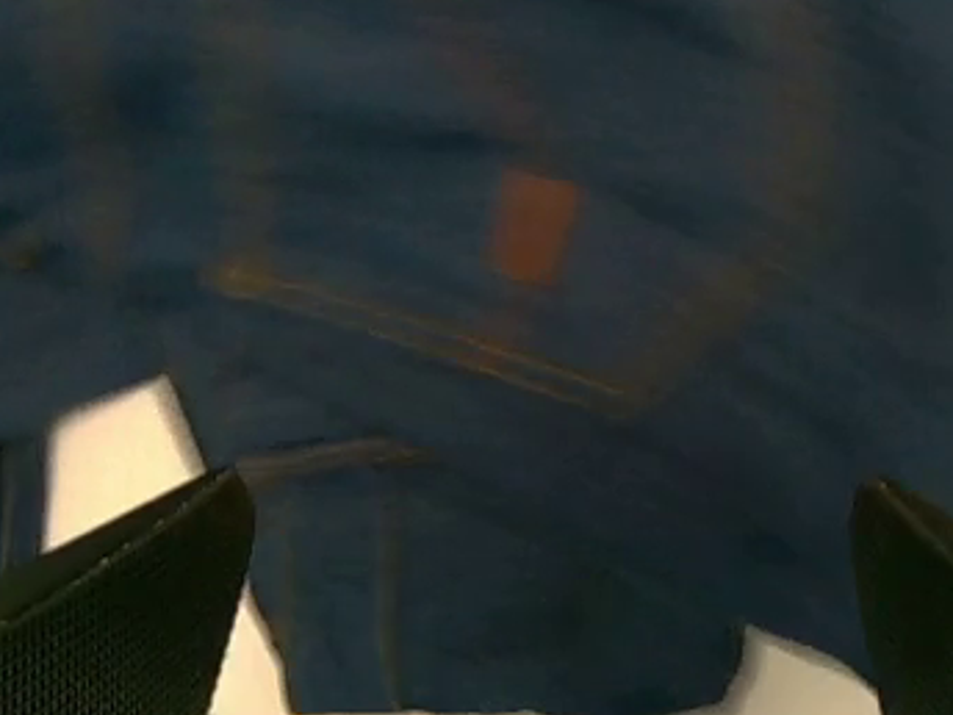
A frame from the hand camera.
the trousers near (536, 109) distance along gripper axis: 14.9 cm
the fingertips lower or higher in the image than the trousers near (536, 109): lower
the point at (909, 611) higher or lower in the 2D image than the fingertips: lower
